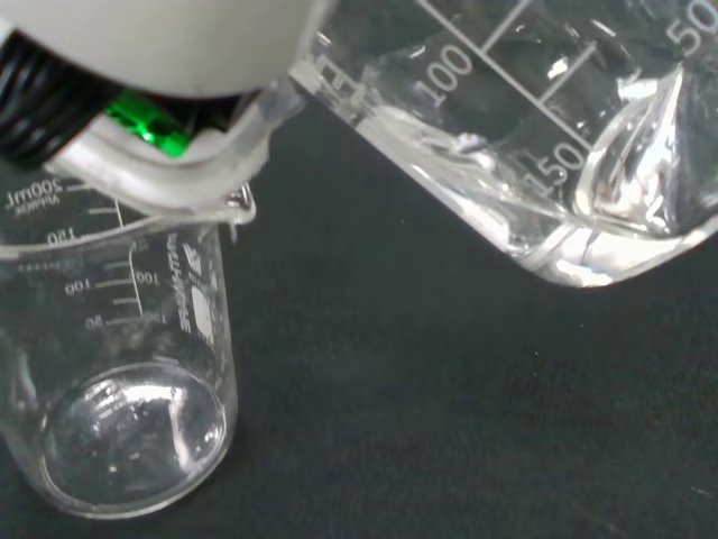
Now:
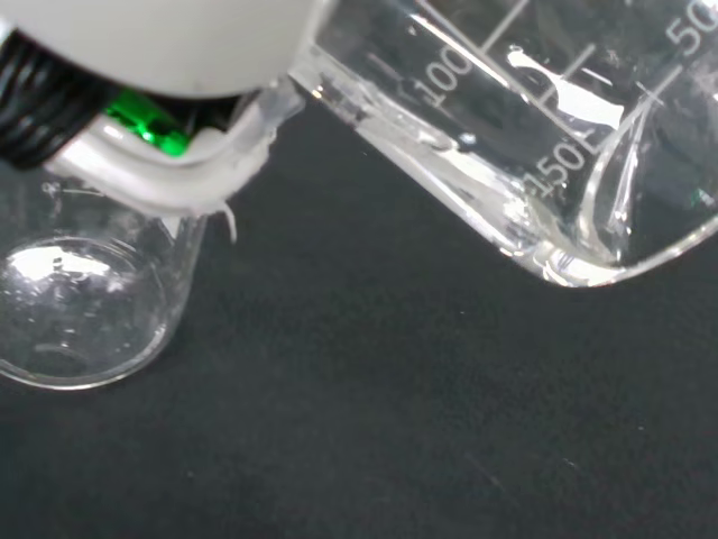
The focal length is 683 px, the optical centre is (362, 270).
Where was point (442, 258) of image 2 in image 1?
[503, 304]
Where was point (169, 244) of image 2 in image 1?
[213, 351]
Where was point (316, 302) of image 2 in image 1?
[375, 377]
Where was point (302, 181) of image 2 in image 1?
[343, 263]
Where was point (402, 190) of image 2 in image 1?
[447, 247]
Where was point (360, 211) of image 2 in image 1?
[407, 278]
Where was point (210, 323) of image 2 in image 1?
[269, 421]
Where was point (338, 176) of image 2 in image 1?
[378, 251]
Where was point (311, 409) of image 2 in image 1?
[386, 488]
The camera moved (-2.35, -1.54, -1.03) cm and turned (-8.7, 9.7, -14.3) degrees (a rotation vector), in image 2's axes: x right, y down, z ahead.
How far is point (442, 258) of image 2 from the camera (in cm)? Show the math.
Same point in image 1: (503, 304)
Lens distortion: small
Corrected for the turn = (503, 304) rotated by (8.7, -9.7, 14.3) degrees = (387, 220)
Parallax in x = 387 − 442 = -55 px
Pixels from centre = 387 − 362 = 25 px
Depth = (focal length × move right − pixels from centre × move ahead) / parallax = (683 × (-2.35) − 25 × (-1.03)) / (-55) = (-1605.05 − (-25.75)) / (-55) = -1579.3 / (-55) = 28.7 cm
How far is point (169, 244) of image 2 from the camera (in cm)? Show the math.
Same point in image 1: (213, 351)
Lens distortion: small
Corrected for the turn = (213, 351) rotated by (8.7, -9.7, 14.3) degrees = (84, 193)
Parallax in x = 84 − 169 = -85 px
Pixels from centre = 84 − 362 = -278 px
Depth = (focal length × move right − pixels from centre × move ahead) / parallax = (683 × (-2.35) − (-278) × (-1.03)) / (-85) = (-1605.05 − 286.34) / (-85) = -1891.39 / (-85) = 22.3 cm
